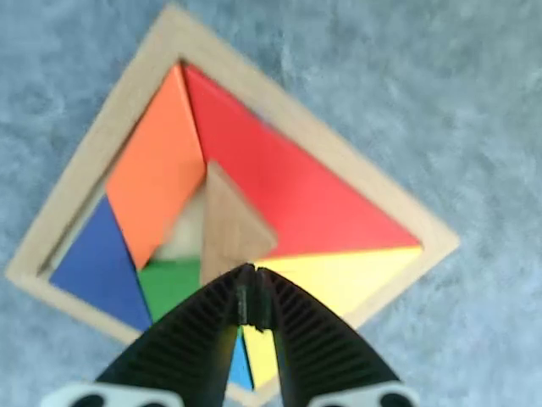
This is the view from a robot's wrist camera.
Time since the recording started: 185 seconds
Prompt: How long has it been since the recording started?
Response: 185 seconds

Prompt: Please tell me the depth of the tan triangle at (228, 223) as seen from the camera. In centimeters, please.
Response: ~12.8 cm.

Prompt: Need to know the nearer one: the spot at pixel (71, 287) or the spot at pixel (165, 12).
Response: The spot at pixel (165, 12).

Prompt: Estimate depth: the spot at pixel (96, 29). In centimeters, please.
Response: ~11.4 cm.

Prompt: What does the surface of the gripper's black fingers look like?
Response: The black fingers have a row of ridges or slats along them.

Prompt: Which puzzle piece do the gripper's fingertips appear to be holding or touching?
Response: They appear to be at the edge of a plain, wood-coloured triangular piece.

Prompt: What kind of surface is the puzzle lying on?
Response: A mottled blue-grey surface

Prompt: How far away from the viewer does the spot at pixel (484, 199) sit? In centimeters, please.
Response: ~13.6 cm.

